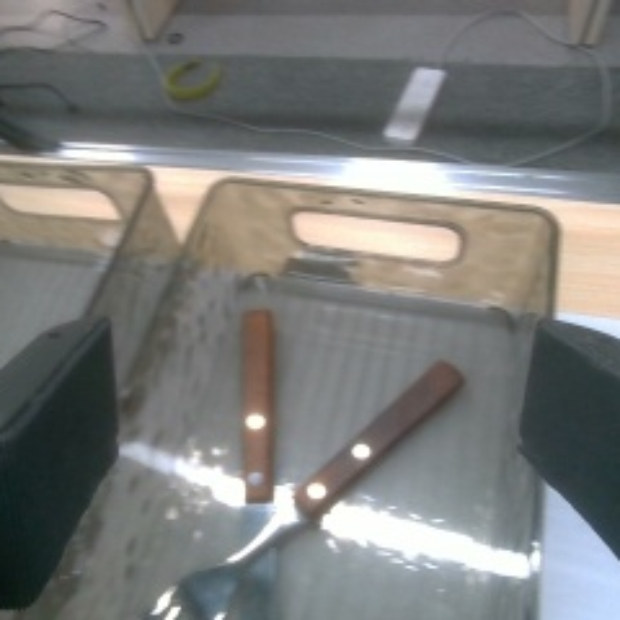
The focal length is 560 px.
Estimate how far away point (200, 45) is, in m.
1.630
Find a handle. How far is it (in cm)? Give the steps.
Location: (414, 406)
Opposite edges: (301, 509), (456, 368)
Apparent size = sqrt((456 - 301)^2 + (509 - 368)^2) = 210 px
Real size ≈ 9.9 cm
Distance from the camera = focal length * real size / apparent size = 560 * 9.9 / 210 = 26.4 cm
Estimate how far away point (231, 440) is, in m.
0.280
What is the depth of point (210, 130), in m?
1.415
